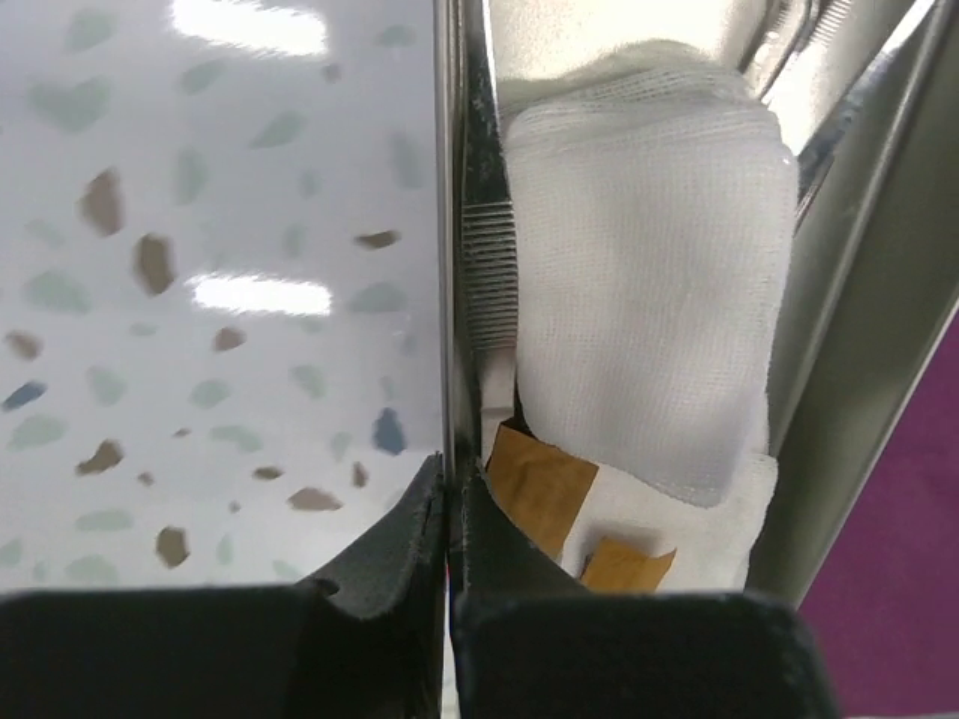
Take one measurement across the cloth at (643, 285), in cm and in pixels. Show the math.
Actual size ≈ 6.9 cm
Edge pixels: (520, 292), (783, 278)
Size in the image = sqrt((783 - 520)^2 + (292 - 278)^2) = 263 px
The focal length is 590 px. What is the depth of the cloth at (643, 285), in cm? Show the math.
Distance from the camera = focal length * actual size / size in the image = 590 * 6.9 / 263 = 15.5 cm
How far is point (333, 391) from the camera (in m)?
0.222
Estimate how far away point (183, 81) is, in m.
0.174
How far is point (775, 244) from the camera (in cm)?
14.7
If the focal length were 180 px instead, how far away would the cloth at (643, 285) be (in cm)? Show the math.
Distance from the camera = focal length * actual size / size in the image = 180 * 6.9 / 263 = 4.7 cm
